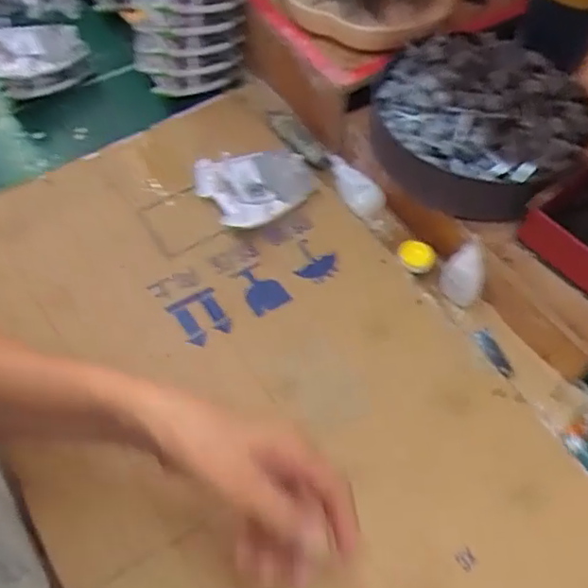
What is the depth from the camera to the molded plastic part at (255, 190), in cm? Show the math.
Edges: (197, 195), (317, 180)
Real span parallel to the image plane ≈ 12.9 cm
Apparent span = sqrt((317 - 197)^2 + (195 - 180)^2) = 121 px
Focal length ≈ 620 px
Depth = focal length * real span / apparent span = 620 * 12.9 / 121 = 66.1 cm
